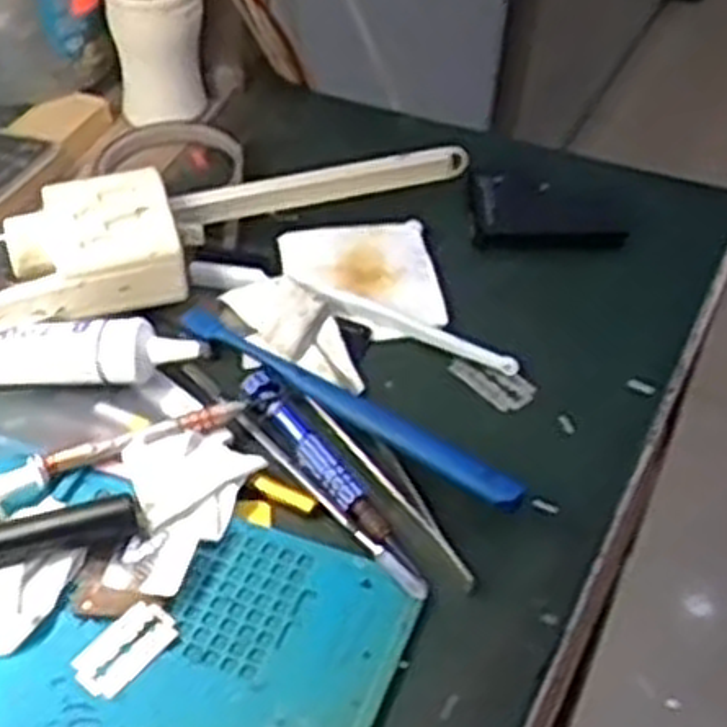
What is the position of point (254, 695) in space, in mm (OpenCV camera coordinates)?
(-41, 125, 419)

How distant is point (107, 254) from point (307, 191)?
119 millimetres

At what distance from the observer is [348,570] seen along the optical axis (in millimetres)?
462

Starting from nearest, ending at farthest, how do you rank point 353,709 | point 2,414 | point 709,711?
point 353,709 < point 2,414 < point 709,711

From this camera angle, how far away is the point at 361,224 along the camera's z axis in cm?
61.2

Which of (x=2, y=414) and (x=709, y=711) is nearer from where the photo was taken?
(x=2, y=414)

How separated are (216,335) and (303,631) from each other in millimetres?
164

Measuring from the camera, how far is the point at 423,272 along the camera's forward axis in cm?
60.1

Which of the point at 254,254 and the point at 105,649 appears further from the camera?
the point at 254,254

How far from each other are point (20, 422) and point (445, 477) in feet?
0.66

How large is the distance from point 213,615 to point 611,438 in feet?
0.65

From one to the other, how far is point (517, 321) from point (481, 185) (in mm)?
99

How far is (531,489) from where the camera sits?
489 millimetres

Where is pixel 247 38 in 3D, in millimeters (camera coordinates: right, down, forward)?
(-71, -194, 703)

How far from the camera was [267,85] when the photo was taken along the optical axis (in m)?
0.73

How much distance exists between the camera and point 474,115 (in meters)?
1.50

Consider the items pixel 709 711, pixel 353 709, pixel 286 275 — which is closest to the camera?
pixel 353 709

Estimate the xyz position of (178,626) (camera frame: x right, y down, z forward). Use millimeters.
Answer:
(-73, 104, 440)

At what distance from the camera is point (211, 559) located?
1.520ft

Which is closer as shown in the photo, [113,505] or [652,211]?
[113,505]

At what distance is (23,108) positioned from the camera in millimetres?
700

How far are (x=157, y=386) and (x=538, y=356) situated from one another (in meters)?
0.18

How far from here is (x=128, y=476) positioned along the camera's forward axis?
488mm
